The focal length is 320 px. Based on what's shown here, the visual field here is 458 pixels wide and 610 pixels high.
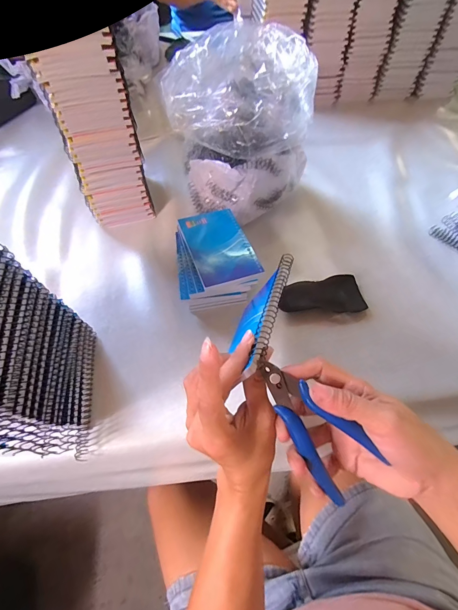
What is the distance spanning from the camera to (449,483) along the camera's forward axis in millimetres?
235

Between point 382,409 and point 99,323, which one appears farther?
point 99,323

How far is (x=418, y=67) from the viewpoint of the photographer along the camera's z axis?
28.74 inches

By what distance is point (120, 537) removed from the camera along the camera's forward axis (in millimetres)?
948

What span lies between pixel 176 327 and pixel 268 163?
26.9 cm

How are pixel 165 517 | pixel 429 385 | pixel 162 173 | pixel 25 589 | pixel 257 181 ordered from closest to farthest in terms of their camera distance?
pixel 429 385, pixel 257 181, pixel 165 517, pixel 162 173, pixel 25 589

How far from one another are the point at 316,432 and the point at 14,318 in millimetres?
266

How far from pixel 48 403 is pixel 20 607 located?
0.952 metres

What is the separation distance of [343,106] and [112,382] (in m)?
0.834

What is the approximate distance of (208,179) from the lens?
1.598 feet

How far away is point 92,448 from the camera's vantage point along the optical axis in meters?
0.347

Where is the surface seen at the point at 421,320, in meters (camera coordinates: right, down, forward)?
(0.263, 0.021, 0.440)

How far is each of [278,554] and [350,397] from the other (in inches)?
14.27

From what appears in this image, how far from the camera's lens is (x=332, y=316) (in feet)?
1.443

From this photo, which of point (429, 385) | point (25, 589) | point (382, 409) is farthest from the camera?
point (25, 589)

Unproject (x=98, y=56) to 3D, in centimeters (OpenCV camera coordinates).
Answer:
(-14.4, -27.5, 35.7)

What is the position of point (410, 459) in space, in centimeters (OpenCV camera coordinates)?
(12.8, 10.9, 22.8)

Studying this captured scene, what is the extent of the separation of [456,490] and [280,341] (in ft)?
0.755

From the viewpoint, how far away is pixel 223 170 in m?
0.469

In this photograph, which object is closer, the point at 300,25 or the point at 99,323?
the point at 99,323

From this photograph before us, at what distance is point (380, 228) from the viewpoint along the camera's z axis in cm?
53.9

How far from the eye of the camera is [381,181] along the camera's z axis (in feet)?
2.003

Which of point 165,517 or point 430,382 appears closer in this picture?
point 430,382
